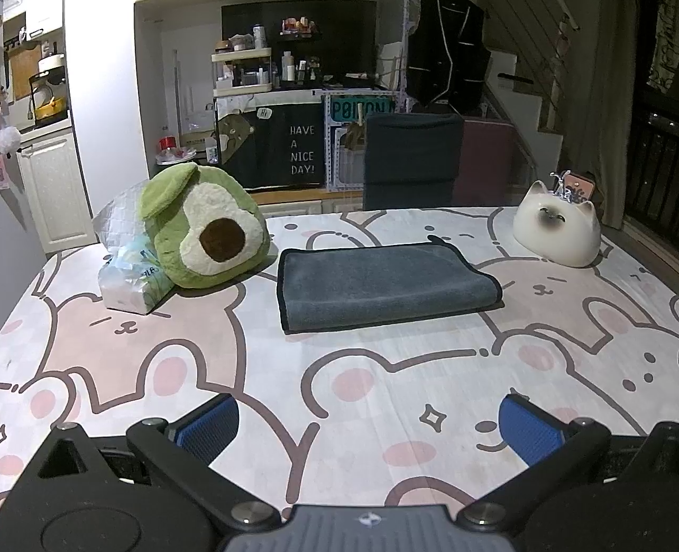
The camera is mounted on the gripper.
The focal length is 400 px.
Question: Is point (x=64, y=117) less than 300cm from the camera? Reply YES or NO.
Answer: YES

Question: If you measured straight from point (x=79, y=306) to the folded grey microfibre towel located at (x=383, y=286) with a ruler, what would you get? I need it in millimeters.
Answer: Around 483mm.

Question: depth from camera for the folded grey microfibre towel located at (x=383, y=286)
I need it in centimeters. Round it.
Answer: Depth: 55cm.

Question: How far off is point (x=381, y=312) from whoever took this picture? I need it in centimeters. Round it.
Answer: Close to 49cm.

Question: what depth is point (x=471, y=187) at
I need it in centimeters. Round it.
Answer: 211cm, roughly.

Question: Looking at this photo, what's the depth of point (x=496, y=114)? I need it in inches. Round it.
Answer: 85in.

